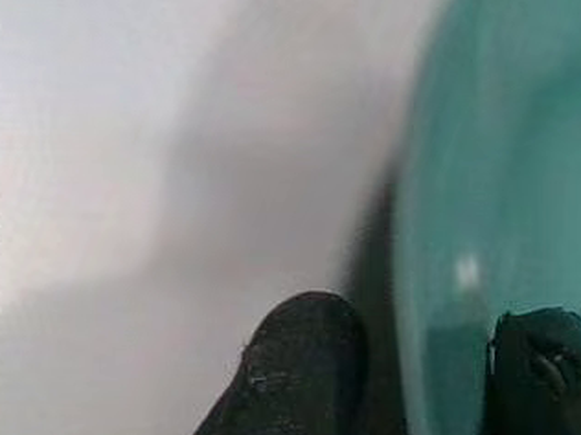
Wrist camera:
Query: distance camera the spot at (102, 0)
Result: Maybe 0.126m.
Query: Order the spot at (567, 384) and the spot at (142, 26) by distance to the camera: which is closest?
Result: Should be the spot at (567, 384).
Query: At what distance from the camera does the spot at (513, 270) appear?
Result: It's roughly 0.119m from the lens.
Query: How far apart, point to point, are the spot at (230, 268) and the spot at (21, 43)?
Result: My estimate is 0.045m.
Query: How far does the spot at (230, 268) lie from the point of view of this shot?
Result: The camera is 0.115m from the spot at (230, 268).
Query: what is distance of the spot at (21, 43) to the camera
Result: Around 0.117m.
Query: If you stretched a string from the spot at (567, 384) straight to the spot at (142, 26), how long would it be?
Result: approx 0.089m
Query: camera to the spot at (138, 268) distance pls
Result: It's about 0.109m away.
